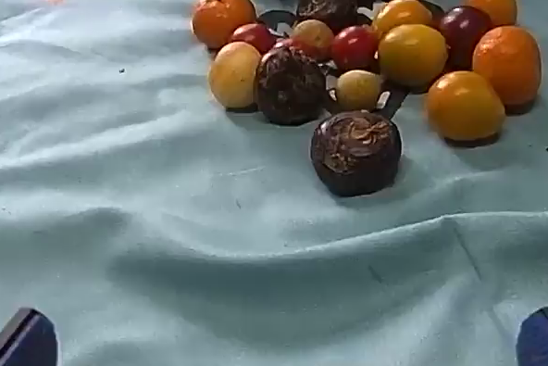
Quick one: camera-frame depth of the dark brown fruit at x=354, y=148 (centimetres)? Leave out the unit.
27.0

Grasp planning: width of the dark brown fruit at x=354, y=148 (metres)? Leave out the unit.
0.044

